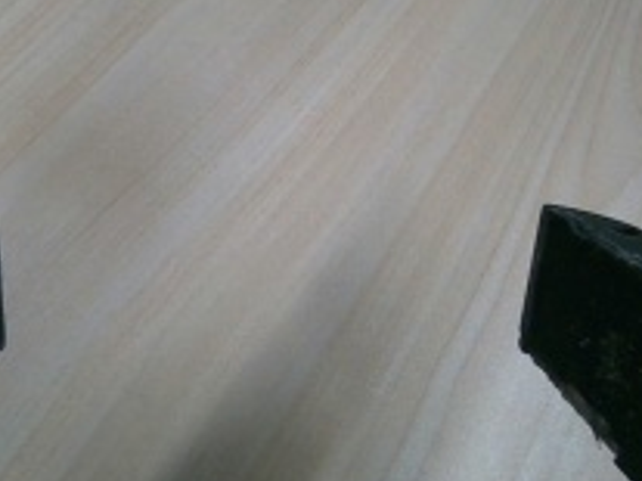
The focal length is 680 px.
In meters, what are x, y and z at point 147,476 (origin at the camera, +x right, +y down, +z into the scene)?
(-0.034, 0.046, 0.129)

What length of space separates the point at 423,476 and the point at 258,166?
7.7 cm

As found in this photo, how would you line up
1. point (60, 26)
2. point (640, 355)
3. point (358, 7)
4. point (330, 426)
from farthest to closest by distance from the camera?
1. point (358, 7)
2. point (60, 26)
3. point (330, 426)
4. point (640, 355)

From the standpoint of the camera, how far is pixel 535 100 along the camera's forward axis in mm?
193

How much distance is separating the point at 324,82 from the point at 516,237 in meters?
0.061

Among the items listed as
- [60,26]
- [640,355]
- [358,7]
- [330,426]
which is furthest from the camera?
[358,7]

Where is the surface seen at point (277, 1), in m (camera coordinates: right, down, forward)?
(-0.012, -0.067, 0.186)

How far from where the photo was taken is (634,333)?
0.085 m

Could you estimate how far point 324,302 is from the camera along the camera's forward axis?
0.502 feet

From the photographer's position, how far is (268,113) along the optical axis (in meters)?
0.170

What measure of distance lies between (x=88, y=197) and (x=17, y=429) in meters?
0.053

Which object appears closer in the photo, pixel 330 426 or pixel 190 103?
pixel 330 426

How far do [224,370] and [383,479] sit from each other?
0.038 metres

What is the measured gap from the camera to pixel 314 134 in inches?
6.73

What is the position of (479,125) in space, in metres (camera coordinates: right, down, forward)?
(0.041, -0.030, 0.185)

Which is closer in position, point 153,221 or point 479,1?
point 153,221

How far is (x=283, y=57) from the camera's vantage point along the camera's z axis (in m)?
0.179

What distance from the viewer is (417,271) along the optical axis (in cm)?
16.2

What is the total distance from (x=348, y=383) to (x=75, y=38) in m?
0.109

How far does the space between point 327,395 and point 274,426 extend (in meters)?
0.013

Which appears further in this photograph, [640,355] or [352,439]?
[352,439]

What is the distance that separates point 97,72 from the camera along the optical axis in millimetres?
162

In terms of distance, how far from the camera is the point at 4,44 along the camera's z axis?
0.521 feet
